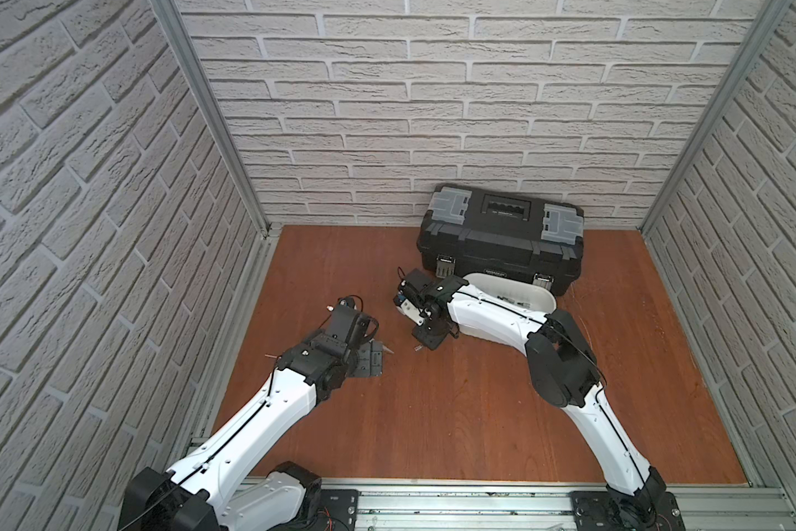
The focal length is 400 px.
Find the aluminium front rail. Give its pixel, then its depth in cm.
(255, 510), 53.4 cm
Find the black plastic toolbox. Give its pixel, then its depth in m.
(465, 230), 0.978 m
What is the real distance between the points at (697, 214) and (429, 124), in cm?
72.4
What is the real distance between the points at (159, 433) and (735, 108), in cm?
141.9
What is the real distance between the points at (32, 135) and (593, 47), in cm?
97.8
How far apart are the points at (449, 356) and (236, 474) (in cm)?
57.9
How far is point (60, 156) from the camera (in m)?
0.57
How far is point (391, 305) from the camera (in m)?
0.93
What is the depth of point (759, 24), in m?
0.80
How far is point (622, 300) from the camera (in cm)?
107.1
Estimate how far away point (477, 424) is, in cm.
86.5
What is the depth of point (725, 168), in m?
0.94
